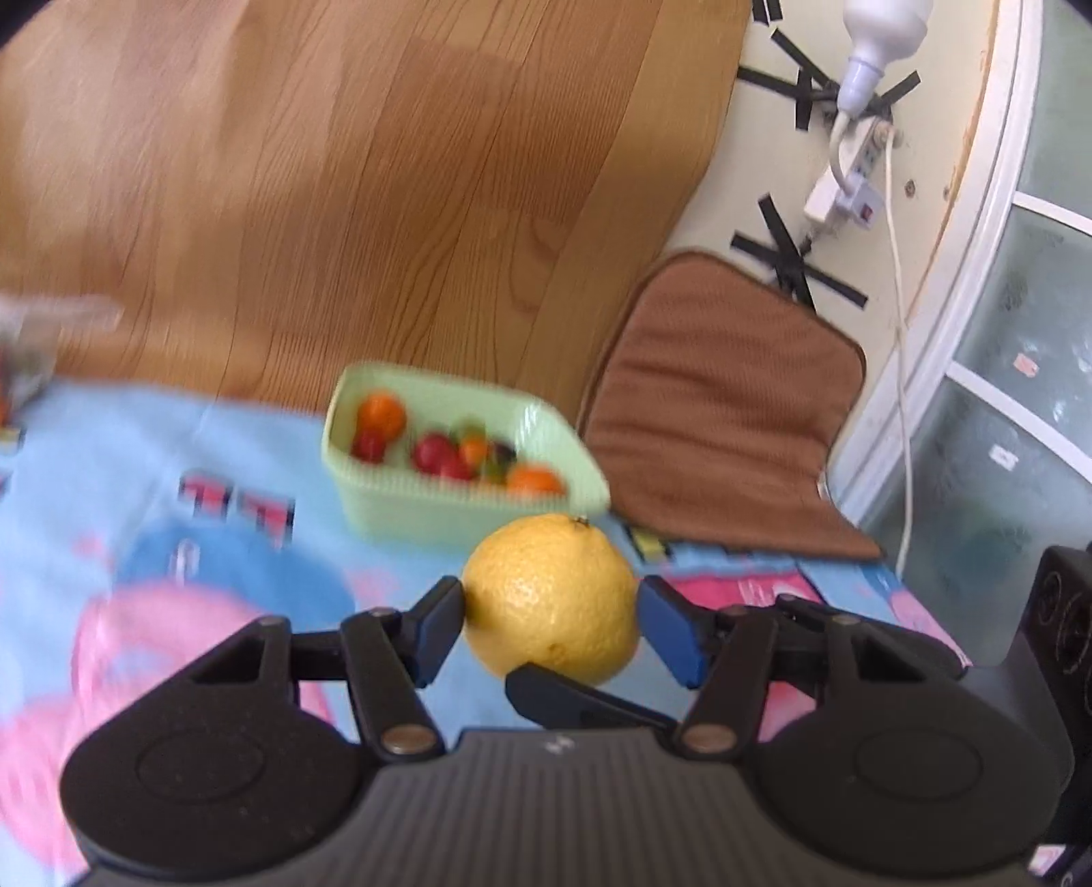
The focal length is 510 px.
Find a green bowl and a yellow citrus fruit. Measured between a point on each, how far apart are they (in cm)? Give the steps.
Green bowl: pixel (388, 500), depth ≈ 25.2 cm
Yellow citrus fruit: pixel (551, 595), depth ≈ 12.5 cm
Difference in the image plane ≈ 8.7 cm
Depth difference = 25.2 - 12.5 = 12.7 cm
Straight-line distance = √(difference in the image plane² + depth difference²) = √(8.7² + 12.7²) = 15.4 cm
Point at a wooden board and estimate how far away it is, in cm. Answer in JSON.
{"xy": [297, 189], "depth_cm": 31.2}
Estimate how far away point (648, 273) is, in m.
0.438
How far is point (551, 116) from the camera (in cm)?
32.3
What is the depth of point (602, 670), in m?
0.128
